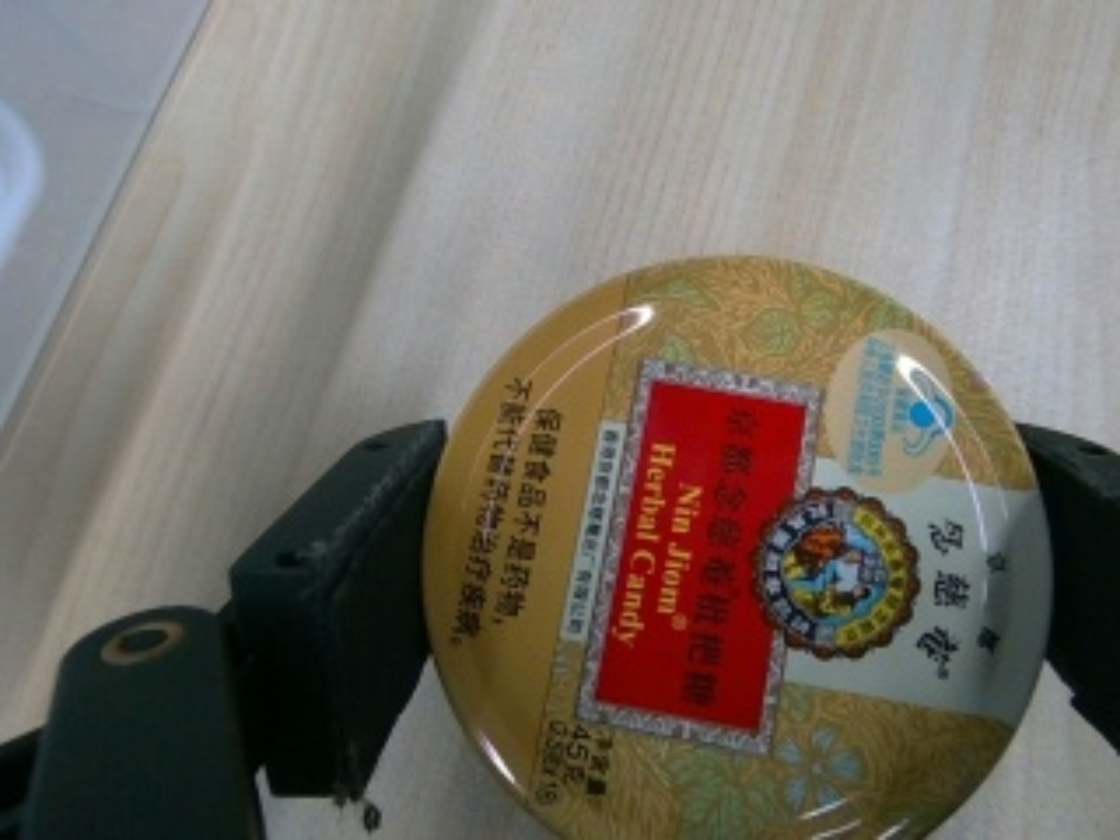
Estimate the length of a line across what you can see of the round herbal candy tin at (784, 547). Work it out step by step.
Actual span ≈ 6.2 cm
Opposite edges: (428, 547), (1048, 547)
Span in pixels = 1048 - 428 = 620 px
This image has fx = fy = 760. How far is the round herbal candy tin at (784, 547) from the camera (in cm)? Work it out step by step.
Distance = focal length * actual span / span in pixels = 760 * 6.2 / 620 = 7.6 cm
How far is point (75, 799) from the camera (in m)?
0.047
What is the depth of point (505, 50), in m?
0.126
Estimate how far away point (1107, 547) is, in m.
0.076
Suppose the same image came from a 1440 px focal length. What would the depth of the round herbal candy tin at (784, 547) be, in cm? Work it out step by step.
Distance = focal length * actual span / span in pixels = 1440 * 6.2 / 620 = 14.4 cm
